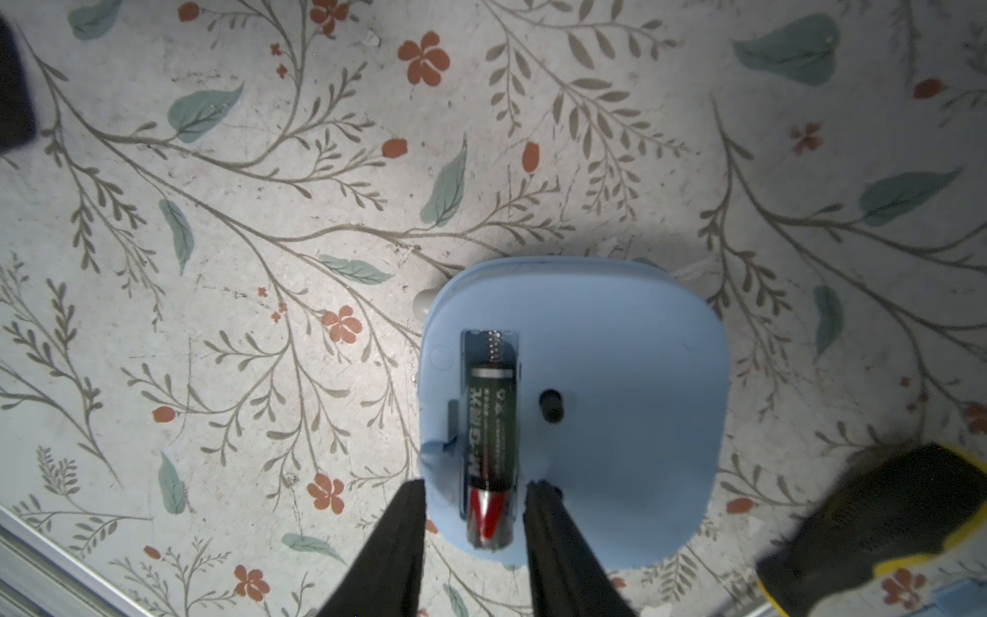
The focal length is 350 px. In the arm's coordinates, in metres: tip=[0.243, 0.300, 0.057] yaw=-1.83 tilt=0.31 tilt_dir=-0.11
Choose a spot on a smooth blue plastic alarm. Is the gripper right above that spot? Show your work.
Smooth blue plastic alarm: at (614, 427)
Going straight down, the gripper lands at: (481, 494)
Gap right in the image ≈ 0.038 m
Gap up in the image ≈ 0.016 m
Image right, in the arm's axes = (cos(yaw), sin(yaw)) = (cos(-1.83), sin(-1.83)) = (-0.256, -0.967)
Image up, in the arm's axes = (-sin(yaw), cos(yaw)) = (0.967, -0.256)
Move = gap right × image right + gap up × image up = 0.038 × (-0.256, -0.967) + 0.016 × (0.967, -0.256) = (0.006, -0.041) m
Target = tip + move = (0.243, 0.300) + (0.006, -0.041) = (0.249, 0.259) m
Distance to move = √(0.006² + (-0.041)²) = 0.041 m
Lined up (within 0.02 m)? 0.041 ≥ 0.02, so no
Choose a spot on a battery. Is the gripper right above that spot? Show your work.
Battery: at (490, 427)
Going straight down, the gripper lands at: (481, 494)
Gap right in the image ≈ 0.003 m
Gap up in the image ≈ 0.017 m
Image right, in the arm's axes = (cos(yaw), sin(yaw)) = (cos(-1.83), sin(-1.83)) = (-0.256, -0.967)
Image up, in the arm's axes = (-sin(yaw), cos(yaw)) = (0.967, -0.256)
Move = gap right × image right + gap up × image up = 0.003 × (-0.256, -0.967) + 0.017 × (0.967, -0.256) = (0.016, -0.007) m
Target = tip + move = (0.243, 0.300) + (0.016, -0.007) = (0.259, 0.293) m
Distance to move = √(0.016² + (-0.007)²) = 0.017 m
Lined up (within 0.02 m)? 0.017 < 0.02, so yes
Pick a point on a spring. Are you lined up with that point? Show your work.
Spring: at (494, 345)
Going straight down, the gripper lands at: (481, 494)
Gap right in the image ≈ 0.003 m
Gap up in the image ≈ 0.038 m
Image right, in the arm's axes = (cos(yaw), sin(yaw)) = (cos(-1.83), sin(-1.83)) = (-0.256, -0.967)
Image up, in the arm's axes = (-sin(yaw), cos(yaw)) = (0.967, -0.256)
Move = gap right × image right + gap up × image up = 0.003 × (-0.256, -0.967) + 0.038 × (0.967, -0.256) = (0.036, -0.013) m
Target = tip + move = (0.243, 0.300) + (0.036, -0.013) = (0.279, 0.287) m
Distance to move = √(0.036² + (-0.013)²) = 0.038 m
Lined up (within 0.02 m)? 0.038 ≥ 0.02, so no
